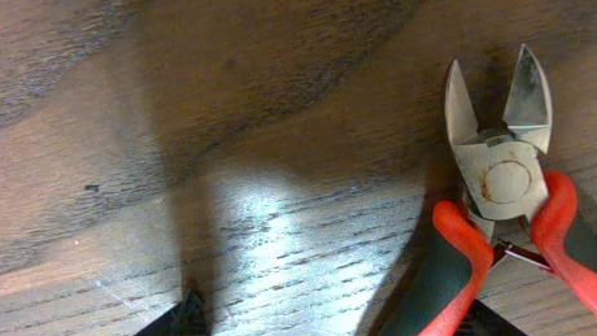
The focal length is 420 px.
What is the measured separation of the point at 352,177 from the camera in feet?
0.266

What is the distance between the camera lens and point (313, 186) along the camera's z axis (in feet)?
0.270

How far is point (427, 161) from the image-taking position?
0.079 metres

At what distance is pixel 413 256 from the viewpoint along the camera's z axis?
8.8 cm

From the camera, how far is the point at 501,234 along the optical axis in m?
0.082

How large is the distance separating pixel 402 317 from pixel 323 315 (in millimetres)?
19

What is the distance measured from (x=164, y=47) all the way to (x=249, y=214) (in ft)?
0.114

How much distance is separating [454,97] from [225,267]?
2.28 inches

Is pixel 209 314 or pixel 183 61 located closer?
pixel 183 61

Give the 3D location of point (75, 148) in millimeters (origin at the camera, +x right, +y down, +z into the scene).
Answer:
(-41, -4, 81)

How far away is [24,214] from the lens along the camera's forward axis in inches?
3.46

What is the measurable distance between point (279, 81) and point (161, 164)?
0.028 metres

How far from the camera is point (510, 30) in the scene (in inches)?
2.70

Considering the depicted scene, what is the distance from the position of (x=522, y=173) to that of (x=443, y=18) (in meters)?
0.029

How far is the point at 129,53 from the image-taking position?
0.074 m

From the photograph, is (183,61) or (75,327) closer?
(183,61)

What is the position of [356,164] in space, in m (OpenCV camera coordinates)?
(0.011, -0.001, 0.080)

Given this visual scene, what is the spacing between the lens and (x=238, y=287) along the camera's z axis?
93 mm

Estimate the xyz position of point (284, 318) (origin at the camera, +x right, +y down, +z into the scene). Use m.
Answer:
(-0.003, 0.035, 0.097)

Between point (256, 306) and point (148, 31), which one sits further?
point (256, 306)
